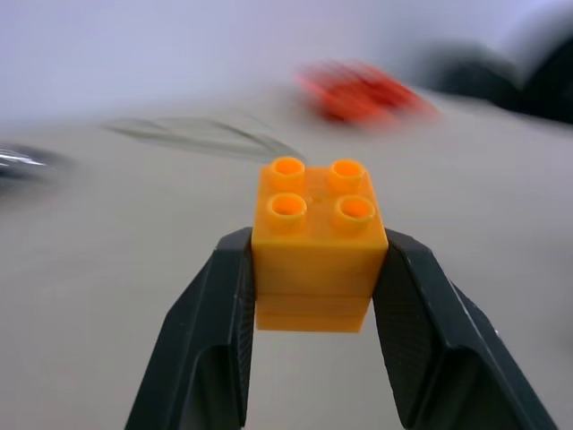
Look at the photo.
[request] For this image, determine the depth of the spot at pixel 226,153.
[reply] 51.6 cm
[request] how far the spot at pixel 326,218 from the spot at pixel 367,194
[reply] 1.4 cm
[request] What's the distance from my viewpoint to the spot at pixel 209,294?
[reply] 6.7 cm
